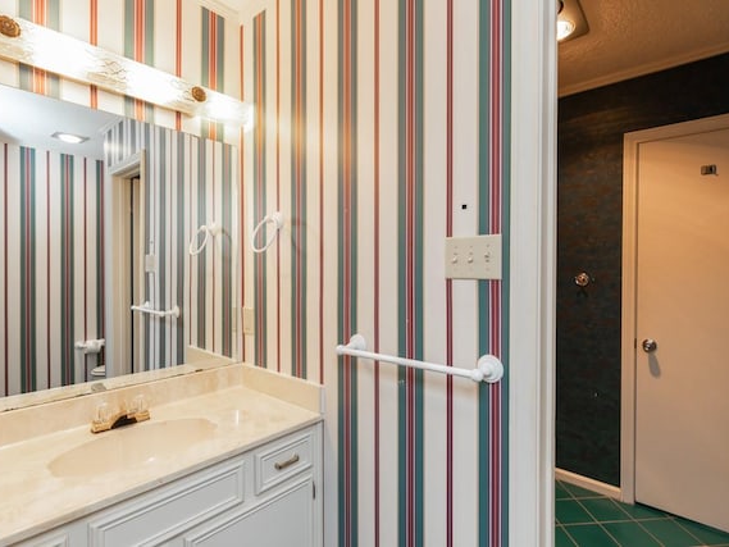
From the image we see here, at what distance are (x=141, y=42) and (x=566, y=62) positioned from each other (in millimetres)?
1990

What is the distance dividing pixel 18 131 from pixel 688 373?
2.96 meters

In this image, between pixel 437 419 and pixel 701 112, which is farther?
pixel 701 112

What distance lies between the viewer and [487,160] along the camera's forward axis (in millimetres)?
1024

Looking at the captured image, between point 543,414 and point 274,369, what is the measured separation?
1.01m

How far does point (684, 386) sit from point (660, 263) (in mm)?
646

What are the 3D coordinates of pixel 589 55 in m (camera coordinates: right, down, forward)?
(1.14, -1.10, 2.04)

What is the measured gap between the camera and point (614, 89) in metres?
2.25

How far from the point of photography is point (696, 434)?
2.06 metres

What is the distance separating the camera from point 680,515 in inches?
83.8

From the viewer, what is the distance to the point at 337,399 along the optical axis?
1.39 metres

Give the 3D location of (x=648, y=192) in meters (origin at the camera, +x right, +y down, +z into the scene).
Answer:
(1.51, -0.43, 2.14)

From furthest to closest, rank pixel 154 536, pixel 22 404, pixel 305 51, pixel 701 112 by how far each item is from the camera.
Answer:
pixel 701 112
pixel 305 51
pixel 22 404
pixel 154 536

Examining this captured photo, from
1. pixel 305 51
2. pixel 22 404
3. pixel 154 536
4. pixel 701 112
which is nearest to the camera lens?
pixel 154 536

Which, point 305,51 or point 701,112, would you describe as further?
point 701,112

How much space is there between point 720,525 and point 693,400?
0.64m

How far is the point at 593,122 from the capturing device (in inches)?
91.6

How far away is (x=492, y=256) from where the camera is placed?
101 cm

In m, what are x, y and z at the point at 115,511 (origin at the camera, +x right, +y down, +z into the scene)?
(-0.55, 0.53, 0.92)

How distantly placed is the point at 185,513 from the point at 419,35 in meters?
1.42

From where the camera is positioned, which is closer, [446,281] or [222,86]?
[446,281]

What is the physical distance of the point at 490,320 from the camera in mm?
1026

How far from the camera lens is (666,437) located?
213 cm
